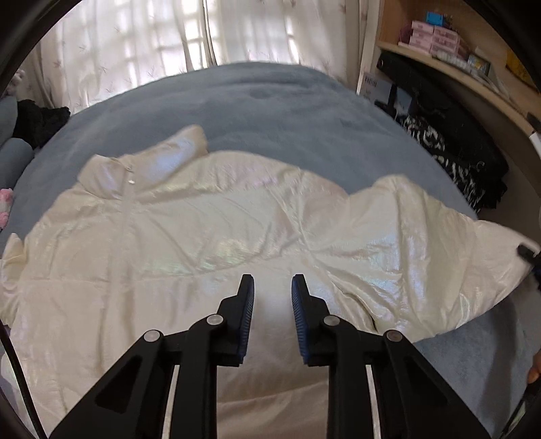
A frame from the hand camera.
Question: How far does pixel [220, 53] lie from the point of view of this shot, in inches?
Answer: 29.9 in

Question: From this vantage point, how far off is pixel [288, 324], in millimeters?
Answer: 162 mm

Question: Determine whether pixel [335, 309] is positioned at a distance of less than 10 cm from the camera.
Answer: no

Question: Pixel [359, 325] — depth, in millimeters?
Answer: 154 mm

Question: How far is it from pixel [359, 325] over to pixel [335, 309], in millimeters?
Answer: 27 mm

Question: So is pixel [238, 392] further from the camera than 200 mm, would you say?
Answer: no

